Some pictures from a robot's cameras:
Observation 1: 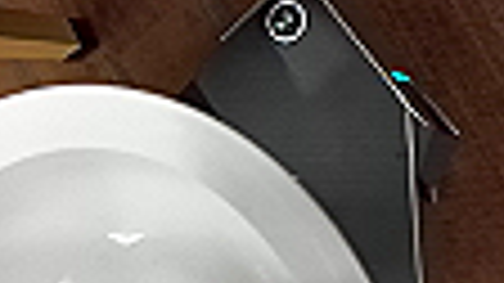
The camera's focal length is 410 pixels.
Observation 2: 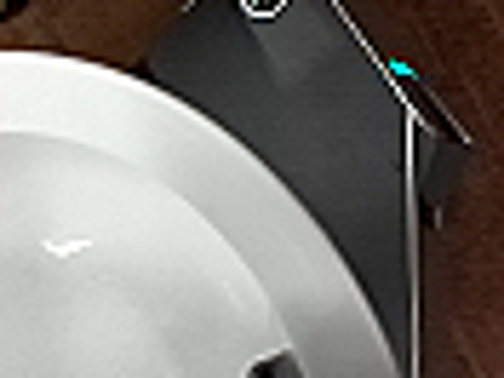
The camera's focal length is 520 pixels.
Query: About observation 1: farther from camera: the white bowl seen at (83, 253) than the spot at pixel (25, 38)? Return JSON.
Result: {"estimate": false}
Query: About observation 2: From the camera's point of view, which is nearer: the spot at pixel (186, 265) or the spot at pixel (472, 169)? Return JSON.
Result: {"estimate": "spot at pixel (186, 265)"}
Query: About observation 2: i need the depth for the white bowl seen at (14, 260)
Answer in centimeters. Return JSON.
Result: {"estimate_cm": 18.0}
